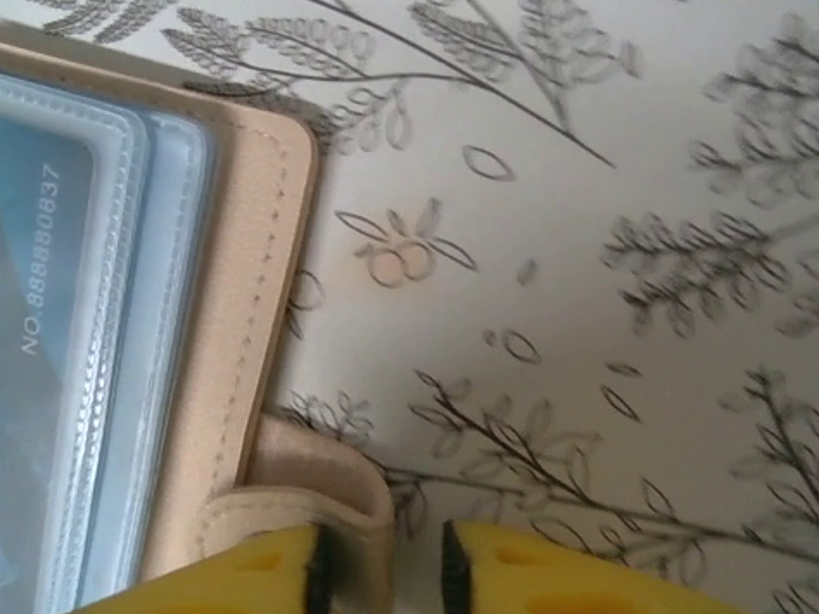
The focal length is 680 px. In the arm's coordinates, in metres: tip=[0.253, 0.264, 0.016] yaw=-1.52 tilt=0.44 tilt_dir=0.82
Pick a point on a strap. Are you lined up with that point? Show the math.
Strap: pixel (303, 479)
Going straight down, the gripper lands at: (388, 554)
Offset right in the image ≈ -0.014 m
Offset up in the image ≈ 0.009 m
Image right, in the arm's axes = (cos(yaw), sin(yaw)) = (cos(-1.52), sin(-1.52)) = (0.051, -0.999)
Image up, in the arm's axes = (-sin(yaw), cos(yaw)) = (0.999, 0.051)
Move = offset right · image right + offset up · image up = -0.014 · (0.051, -0.999) + 0.009 · (0.999, 0.051) = (0.008, 0.014) m
New position = tip + move = (0.253, 0.264) + (0.008, 0.014) = (0.261, 0.278) m
Distance to move = √(0.008² + 0.014²) = 0.016 m
Lined up (within 0.02 m)? 0.016 < 0.02, so yes
